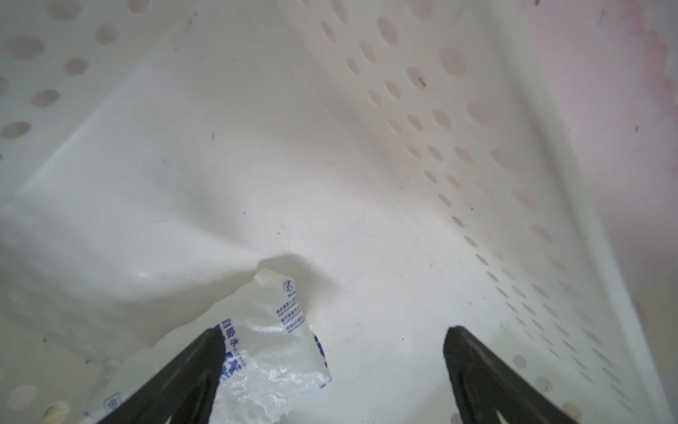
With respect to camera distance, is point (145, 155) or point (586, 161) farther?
point (586, 161)

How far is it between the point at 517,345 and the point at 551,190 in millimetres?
163

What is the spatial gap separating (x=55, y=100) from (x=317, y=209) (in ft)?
0.374

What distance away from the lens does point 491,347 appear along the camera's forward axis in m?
0.180

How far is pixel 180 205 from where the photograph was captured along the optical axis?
116 mm

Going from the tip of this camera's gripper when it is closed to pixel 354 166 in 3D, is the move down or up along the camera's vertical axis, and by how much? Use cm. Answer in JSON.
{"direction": "up", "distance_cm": 7.0}

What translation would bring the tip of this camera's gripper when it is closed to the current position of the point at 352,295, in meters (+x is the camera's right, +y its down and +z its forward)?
(0.011, 0.002, 0.054)

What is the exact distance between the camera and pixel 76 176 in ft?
0.343

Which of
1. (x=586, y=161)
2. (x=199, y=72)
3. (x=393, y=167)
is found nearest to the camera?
(x=199, y=72)

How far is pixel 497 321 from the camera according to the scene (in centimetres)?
18.1

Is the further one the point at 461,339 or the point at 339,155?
the point at 339,155

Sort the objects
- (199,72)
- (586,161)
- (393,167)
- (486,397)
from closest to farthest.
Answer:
(486,397) → (199,72) → (393,167) → (586,161)

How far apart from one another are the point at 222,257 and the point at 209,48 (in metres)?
0.093

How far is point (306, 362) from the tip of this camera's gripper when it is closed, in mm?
38

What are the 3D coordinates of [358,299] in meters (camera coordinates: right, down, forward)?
(0.015, 0.055, 0.151)

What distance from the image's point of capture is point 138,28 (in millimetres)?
90

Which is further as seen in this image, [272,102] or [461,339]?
[272,102]

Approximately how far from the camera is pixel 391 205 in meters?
0.137

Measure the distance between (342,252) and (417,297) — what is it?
6.4cm

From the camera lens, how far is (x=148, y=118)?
0.104 m

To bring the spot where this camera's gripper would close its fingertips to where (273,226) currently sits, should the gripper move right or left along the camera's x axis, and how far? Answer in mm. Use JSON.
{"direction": "left", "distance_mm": 33}

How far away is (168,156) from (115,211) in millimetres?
35

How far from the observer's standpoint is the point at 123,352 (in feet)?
0.424

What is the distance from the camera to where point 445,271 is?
0.159 m

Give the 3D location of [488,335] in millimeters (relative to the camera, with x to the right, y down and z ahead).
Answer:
(119, 93, 183)

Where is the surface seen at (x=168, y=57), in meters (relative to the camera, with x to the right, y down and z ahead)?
(-0.070, -0.059, 0.100)

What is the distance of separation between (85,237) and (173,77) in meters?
0.081
